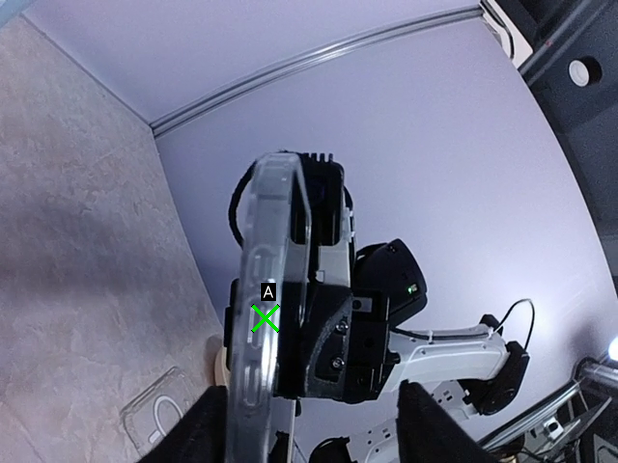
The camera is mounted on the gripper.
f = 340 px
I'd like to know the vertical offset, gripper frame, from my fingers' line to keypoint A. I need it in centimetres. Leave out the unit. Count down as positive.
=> -3.4
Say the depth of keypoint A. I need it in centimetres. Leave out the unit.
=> 7.8
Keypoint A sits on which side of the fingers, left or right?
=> left
